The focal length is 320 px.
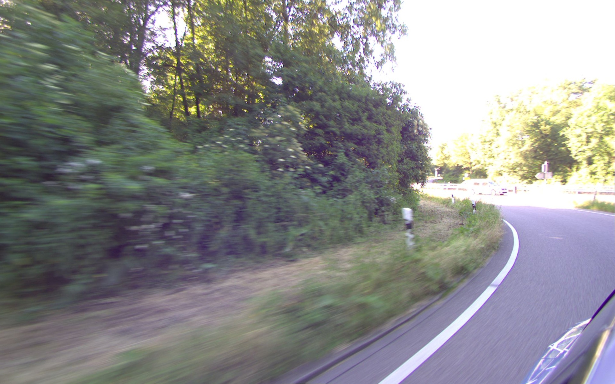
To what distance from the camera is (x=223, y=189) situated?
724 centimetres

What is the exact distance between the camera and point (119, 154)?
227 inches

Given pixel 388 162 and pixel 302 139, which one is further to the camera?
pixel 388 162

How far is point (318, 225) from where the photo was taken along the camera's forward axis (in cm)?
890

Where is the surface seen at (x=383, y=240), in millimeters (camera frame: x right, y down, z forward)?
(2453, 1557, 9787)

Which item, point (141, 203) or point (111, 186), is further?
point (141, 203)

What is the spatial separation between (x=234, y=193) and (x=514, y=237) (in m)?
8.62

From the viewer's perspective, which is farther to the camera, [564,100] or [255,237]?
[564,100]

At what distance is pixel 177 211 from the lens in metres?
6.05

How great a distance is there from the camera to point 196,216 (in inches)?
262

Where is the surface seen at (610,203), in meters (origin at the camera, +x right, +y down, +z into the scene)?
(17.02, 0.82, 17.65)

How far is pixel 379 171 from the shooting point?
11812mm

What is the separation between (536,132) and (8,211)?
267 feet

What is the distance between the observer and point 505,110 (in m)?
71.6

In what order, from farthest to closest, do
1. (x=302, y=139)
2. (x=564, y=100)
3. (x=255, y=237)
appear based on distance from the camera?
(x=564, y=100) > (x=302, y=139) > (x=255, y=237)

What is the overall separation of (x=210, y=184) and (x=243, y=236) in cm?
178

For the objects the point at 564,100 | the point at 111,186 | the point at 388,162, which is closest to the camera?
the point at 111,186

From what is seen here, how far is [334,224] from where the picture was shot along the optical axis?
905 cm

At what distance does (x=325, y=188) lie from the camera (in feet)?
38.0

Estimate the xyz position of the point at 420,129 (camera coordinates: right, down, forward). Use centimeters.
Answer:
(687, -334, 1867)

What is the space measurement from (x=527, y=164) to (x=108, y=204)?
73.6m

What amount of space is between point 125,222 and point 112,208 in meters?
0.35

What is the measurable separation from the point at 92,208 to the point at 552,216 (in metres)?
18.6
